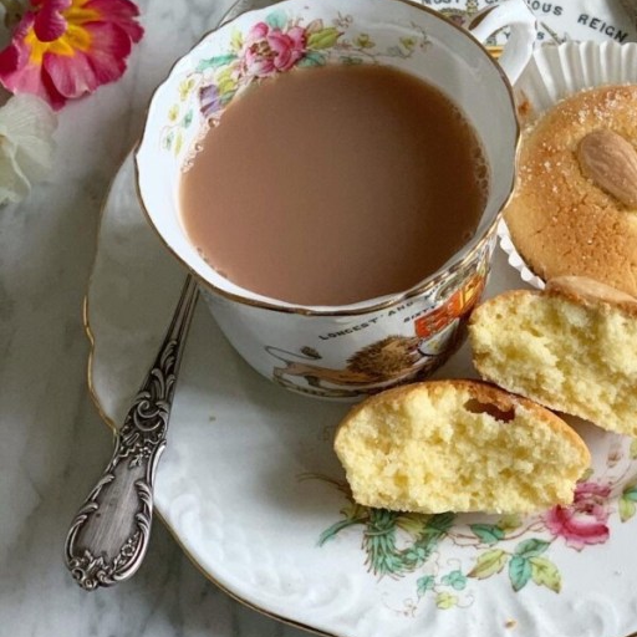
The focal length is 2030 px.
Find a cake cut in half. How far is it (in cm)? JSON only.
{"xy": [459, 451], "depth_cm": 45.5}
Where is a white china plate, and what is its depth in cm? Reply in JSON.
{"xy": [493, 564], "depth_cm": 44.4}
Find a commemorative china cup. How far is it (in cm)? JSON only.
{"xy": [304, 52], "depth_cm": 47.6}
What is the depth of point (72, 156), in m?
0.526
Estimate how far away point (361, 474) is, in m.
0.447
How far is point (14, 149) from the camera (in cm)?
51.1
